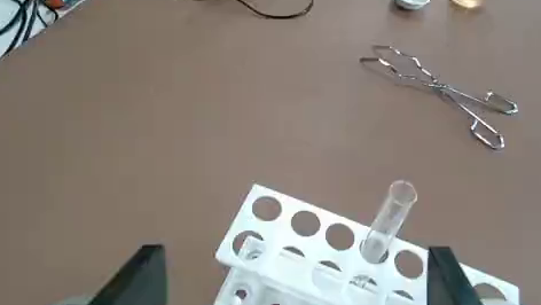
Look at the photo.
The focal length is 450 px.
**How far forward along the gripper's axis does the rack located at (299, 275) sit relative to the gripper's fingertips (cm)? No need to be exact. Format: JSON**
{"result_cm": 15}

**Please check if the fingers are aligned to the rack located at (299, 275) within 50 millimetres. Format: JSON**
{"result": false}

